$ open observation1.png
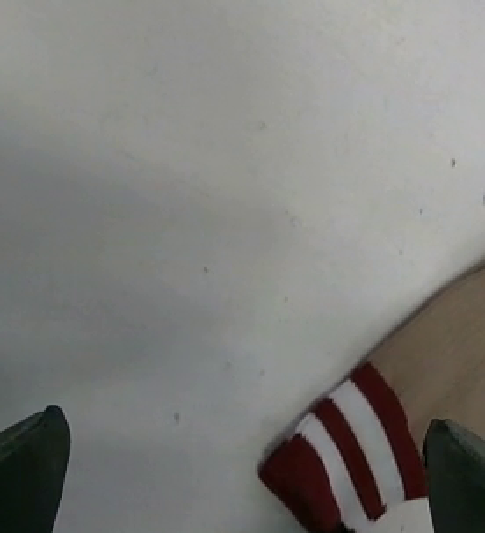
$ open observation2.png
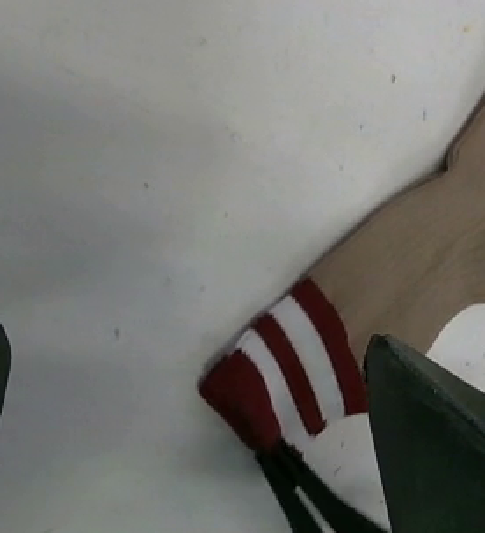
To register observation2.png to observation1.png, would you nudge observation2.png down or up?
Down.

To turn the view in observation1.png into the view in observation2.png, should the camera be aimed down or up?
Down.

